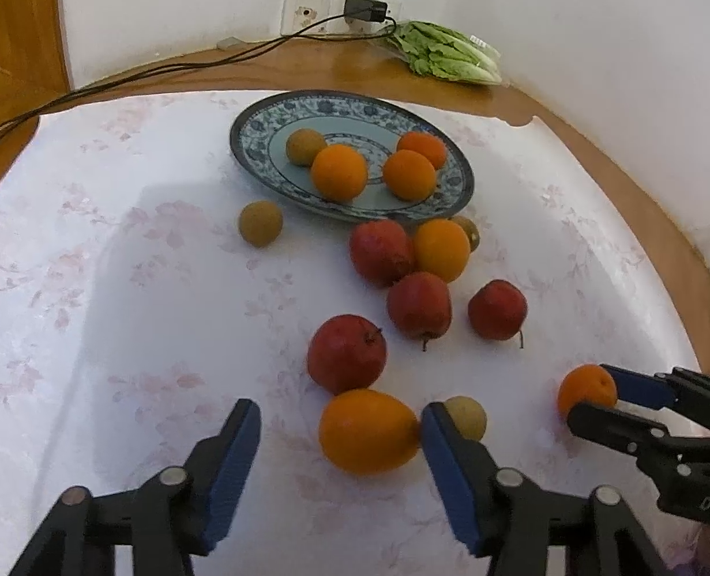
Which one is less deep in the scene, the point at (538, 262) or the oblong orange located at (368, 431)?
oblong orange located at (368, 431)
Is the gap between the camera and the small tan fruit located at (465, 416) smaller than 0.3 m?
Yes
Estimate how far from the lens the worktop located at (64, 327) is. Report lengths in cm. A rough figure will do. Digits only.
13
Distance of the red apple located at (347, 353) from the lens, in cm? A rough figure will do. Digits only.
13
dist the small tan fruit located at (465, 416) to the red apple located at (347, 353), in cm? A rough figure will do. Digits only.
6
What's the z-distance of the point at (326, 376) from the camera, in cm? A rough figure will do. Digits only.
13
